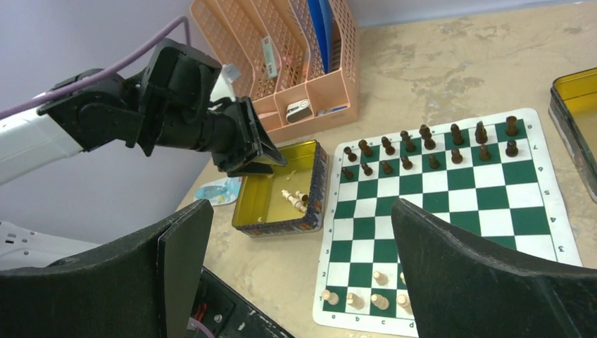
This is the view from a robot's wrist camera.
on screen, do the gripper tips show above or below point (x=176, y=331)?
The gripper tips appear above point (x=176, y=331) in the picture.
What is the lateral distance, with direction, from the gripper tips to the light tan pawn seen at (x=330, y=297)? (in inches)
With respect to the gripper tips, the lateral displacement of the light tan pawn seen at (x=330, y=297) is 1.6in right.
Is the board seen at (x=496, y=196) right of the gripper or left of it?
To reach the board seen at (x=496, y=196), the hand has to go right.
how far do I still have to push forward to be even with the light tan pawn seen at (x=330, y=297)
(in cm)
Moving straight along its axis, the tool tip reaches the level of the light tan pawn seen at (x=330, y=297) after 5.4cm.
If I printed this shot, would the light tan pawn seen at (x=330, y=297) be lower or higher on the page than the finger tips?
In the shot, the light tan pawn seen at (x=330, y=297) appears lower than the finger tips.
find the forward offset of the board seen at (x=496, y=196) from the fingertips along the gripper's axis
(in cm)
Along the tool axis, the board seen at (x=496, y=196) sits beyond the tool tip by 15.6cm.
